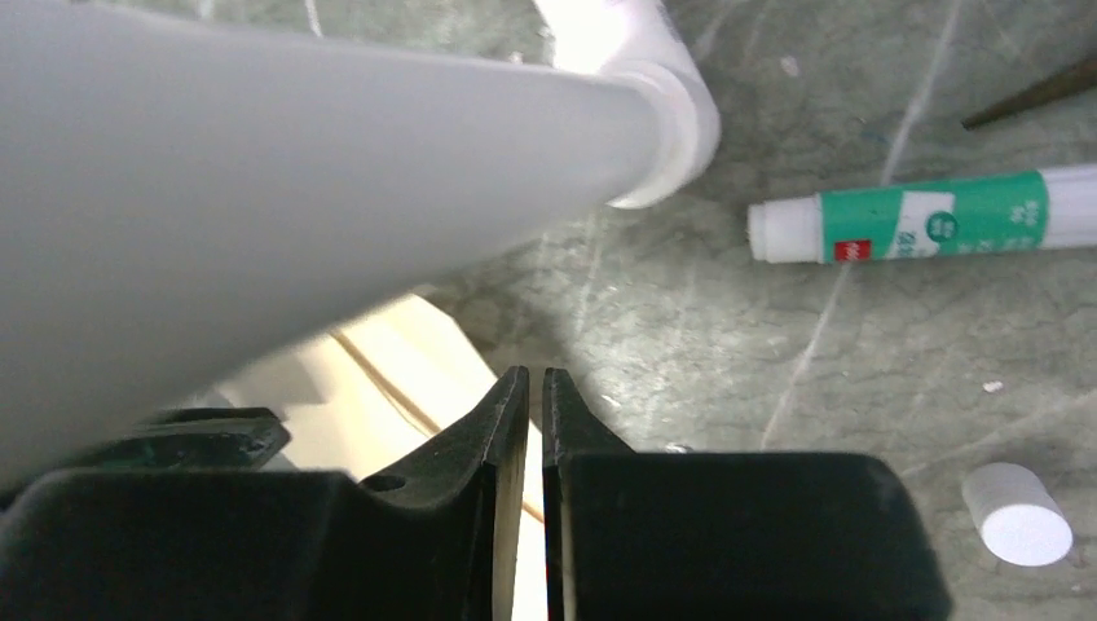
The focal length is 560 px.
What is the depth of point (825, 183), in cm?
16.0
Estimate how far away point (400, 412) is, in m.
0.25
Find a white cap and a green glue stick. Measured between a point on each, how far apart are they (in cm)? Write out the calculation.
White cap: pixel (1018, 518), depth ≈ 14.9 cm
Green glue stick: pixel (1026, 210), depth ≈ 12.9 cm
Gap across the image ≈ 8.0 cm
Depth gap = 14.9 - 12.9 = 2.0 cm
Distance = sqrt(gap across the image^2 + depth gap^2) = sqrt(8.0^2 + 2.0^2) = 8.2 cm
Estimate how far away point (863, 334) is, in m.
0.17
